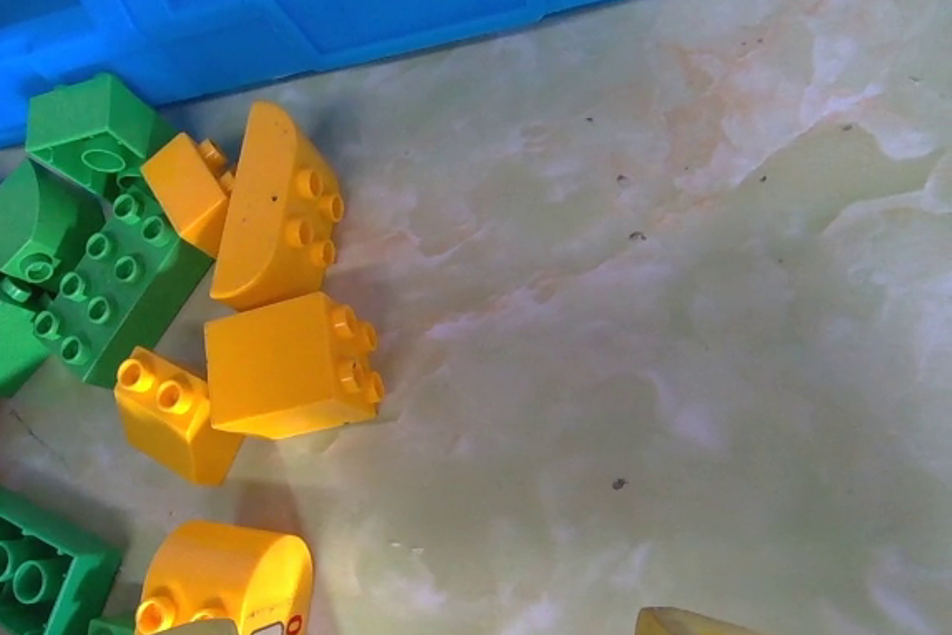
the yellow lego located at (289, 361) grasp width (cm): 4.9
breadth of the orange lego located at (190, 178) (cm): 2.3
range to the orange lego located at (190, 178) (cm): 20.0
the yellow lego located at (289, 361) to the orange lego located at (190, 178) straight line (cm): 7.2
